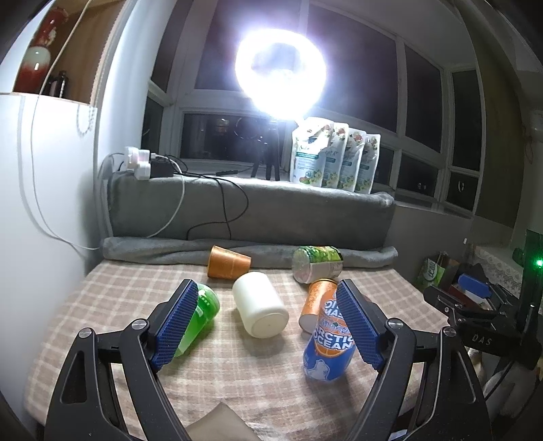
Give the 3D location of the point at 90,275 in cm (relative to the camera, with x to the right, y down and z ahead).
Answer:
(-39.8, 11.4, 33.8)

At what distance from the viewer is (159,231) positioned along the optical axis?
482 mm

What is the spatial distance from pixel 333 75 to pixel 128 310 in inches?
61.61

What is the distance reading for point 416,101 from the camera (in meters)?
1.189

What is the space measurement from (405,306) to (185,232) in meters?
0.559

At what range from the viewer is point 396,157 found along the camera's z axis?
1.328 meters

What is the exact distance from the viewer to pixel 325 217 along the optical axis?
1.779ft

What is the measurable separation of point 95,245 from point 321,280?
580mm

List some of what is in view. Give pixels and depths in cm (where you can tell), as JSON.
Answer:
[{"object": "white wall", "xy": [44, 203]}, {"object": "green cup", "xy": [197, 317]}, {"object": "white cup", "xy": [260, 309], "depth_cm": 27.9}]

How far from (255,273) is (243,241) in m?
0.183

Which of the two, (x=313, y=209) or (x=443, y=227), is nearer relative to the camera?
(x=313, y=209)

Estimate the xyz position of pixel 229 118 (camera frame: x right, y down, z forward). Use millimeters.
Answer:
(-225, -639, 1125)

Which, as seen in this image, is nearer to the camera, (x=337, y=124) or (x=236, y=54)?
(x=236, y=54)

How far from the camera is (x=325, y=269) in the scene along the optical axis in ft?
1.423

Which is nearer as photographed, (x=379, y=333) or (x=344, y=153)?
(x=379, y=333)

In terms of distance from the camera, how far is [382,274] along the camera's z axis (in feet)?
1.695

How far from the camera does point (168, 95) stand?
91.3 centimetres

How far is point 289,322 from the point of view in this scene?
33.8 centimetres
